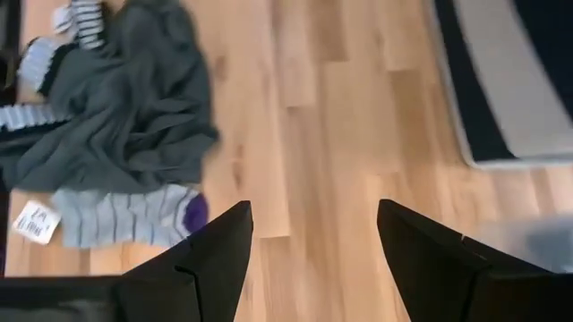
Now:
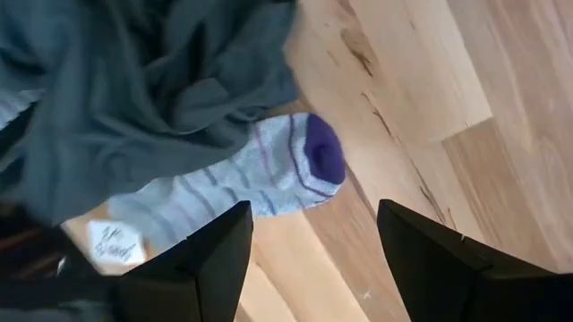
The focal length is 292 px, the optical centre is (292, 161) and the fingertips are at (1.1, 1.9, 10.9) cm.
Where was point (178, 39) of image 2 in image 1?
[154, 129]
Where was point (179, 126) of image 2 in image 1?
[130, 165]
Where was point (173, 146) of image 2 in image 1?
[120, 173]
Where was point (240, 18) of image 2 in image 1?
[188, 134]
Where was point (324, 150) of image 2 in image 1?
[197, 214]
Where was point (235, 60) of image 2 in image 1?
[174, 149]
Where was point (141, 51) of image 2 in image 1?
[132, 127]
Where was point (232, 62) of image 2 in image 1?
[172, 150]
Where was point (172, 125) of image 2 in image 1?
[125, 163]
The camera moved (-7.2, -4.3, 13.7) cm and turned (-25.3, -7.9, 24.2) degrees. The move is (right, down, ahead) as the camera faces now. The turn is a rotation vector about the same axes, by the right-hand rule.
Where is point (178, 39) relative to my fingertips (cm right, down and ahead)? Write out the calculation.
Match in image 1: (154, 129)
Lens distortion: small
With the camera's turn undone = (154, 129) rotated by (25.3, 7.9, -24.2) degrees = (159, 52)
Disparity in x = 159 - 178 = -19 px
Pixels from centre = 159 - 292 = -133 px
Depth = (focal length × move right - pixels from centre × move ahead) / disparity = (292 × (-7.2) - (-133) × 13.7) / (-19) = (-2102.4 - (-1822.1)) / (-19) = -280.3 / (-19) = 14.8 cm
Right of the camera = (x - centre x) × depth / focal length = (178 - 292) × 14.8 / 292 = -5.8 cm
Down from the camera = (y - centre y) × depth / focal length = (39 - 161) × 14.8 / 292 = -6.2 cm
From the fingertips = (right, down, depth) - fingertips = (-5.8, -6.2, 14.8) - (1.1, 1.9, 10.9) = (-6.9, -8.1, 3.9) cm
Between the fingers? no
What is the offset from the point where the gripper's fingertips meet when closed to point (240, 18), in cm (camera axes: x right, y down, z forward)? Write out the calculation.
Match in image 1: (188, 134)
Lens distortion: small
With the camera's turn undone = (188, 134) rotated by (25.3, 7.9, -24.2) degrees = (192, 41)
Disparity in x = 192 - 240 = -48 px
Pixels from centre = 192 - 292 = -100 px
Depth = (focal length × move right - pixels from centre × move ahead) / disparity = (292 × (-7.2) - (-100) × 13.7) / (-48) = (-2102.4 - (-1370)) / (-48) = -732.4 / (-48) = 15.3 cm
Right of the camera = (x - centre x) × depth / focal length = (240 - 292) × 15.3 / 292 = -2.7 cm
Down from the camera = (y - centre y) × depth / focal length = (18 - 161) × 15.3 / 292 = -7.5 cm
From the fingertips = (right, down, depth) - fingertips = (-2.7, -7.5, 15.3) - (1.1, 1.9, 10.9) = (-3.8, -9.4, 4.4) cm
Between the fingers? no
